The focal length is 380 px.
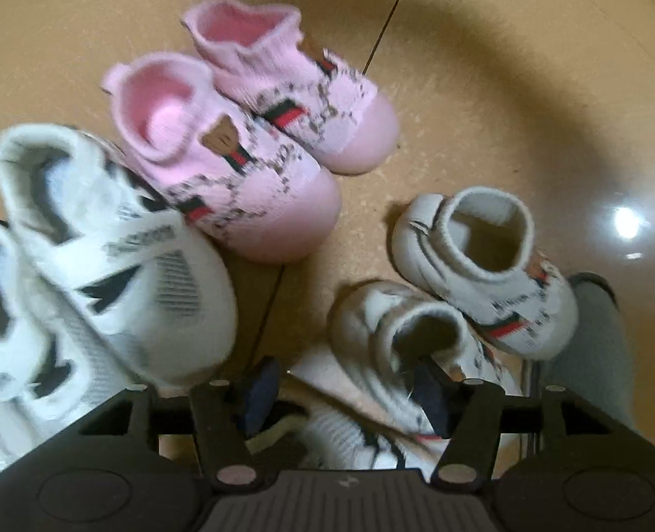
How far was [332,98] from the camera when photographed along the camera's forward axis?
189mm

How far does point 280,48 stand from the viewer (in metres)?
0.172

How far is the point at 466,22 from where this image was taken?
259 mm

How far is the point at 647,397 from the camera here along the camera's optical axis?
25.3 centimetres

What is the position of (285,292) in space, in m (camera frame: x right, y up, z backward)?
(-0.023, -0.014, -0.200)

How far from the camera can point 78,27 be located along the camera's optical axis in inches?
7.55

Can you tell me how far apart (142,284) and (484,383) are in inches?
5.46

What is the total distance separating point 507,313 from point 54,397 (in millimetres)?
236

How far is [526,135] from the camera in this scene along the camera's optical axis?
25.2cm

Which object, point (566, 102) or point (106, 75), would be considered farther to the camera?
point (566, 102)

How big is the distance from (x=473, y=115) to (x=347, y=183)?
11.5 centimetres

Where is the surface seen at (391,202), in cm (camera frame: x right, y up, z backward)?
(3.8, 3.8, -21.9)

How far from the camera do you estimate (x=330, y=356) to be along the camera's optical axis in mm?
200

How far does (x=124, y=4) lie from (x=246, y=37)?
0.141 meters

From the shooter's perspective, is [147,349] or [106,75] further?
[106,75]

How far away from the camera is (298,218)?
19.0cm

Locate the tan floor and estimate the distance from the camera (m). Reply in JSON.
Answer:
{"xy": [476, 91], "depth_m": 0.247}

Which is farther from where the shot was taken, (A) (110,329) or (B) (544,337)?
(B) (544,337)

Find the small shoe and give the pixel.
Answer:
(400, 342)
